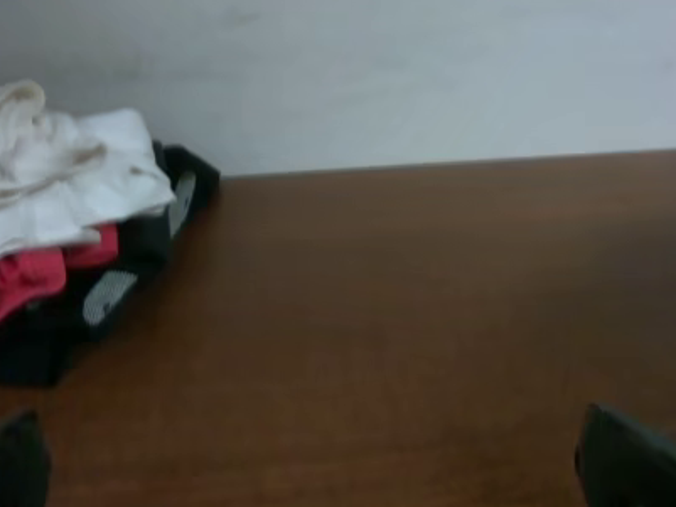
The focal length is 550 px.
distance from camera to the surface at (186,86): 56.9 centimetres
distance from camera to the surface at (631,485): 8.2 centimetres
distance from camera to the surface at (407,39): 56.3 centimetres
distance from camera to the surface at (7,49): 53.4 centimetres
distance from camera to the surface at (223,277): 44.9 centimetres
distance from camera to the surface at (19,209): 33.0 centimetres
